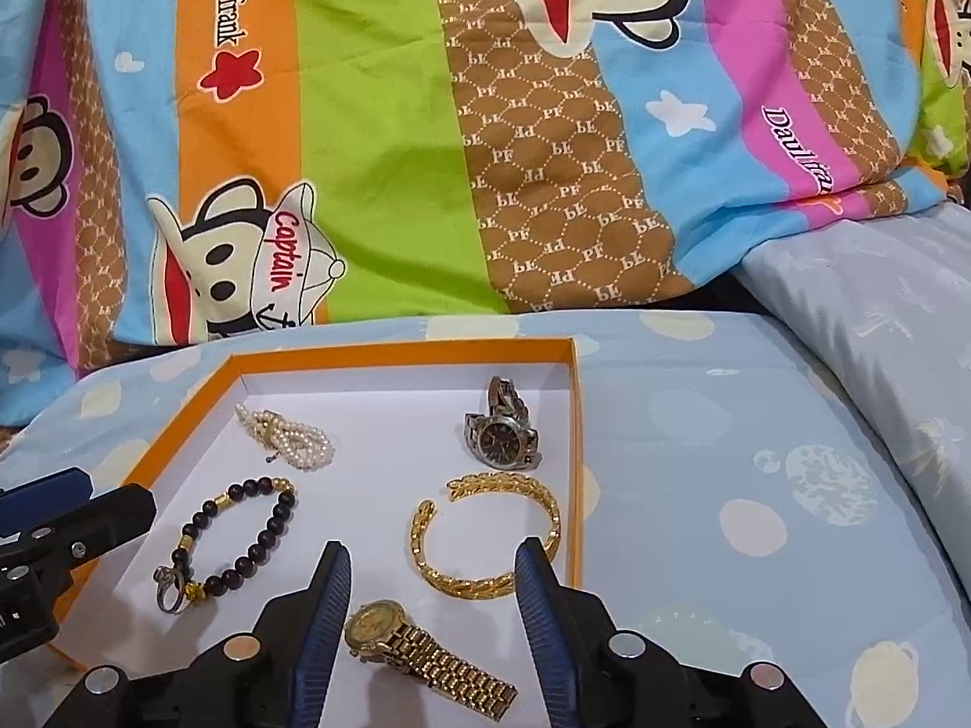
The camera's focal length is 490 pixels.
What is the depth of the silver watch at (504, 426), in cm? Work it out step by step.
Physical span: about 3.1 cm
Opposite edges: (466, 442), (528, 416)
Span in pixels = sqrt((528 - 466)^2 + (442 - 416)^2) = 67 px
Depth = focal length * physical span / span in pixels = 490 * 3.1 / 67 = 22.7 cm
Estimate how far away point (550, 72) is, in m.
0.344
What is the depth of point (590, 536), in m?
0.177
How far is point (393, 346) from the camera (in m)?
0.258
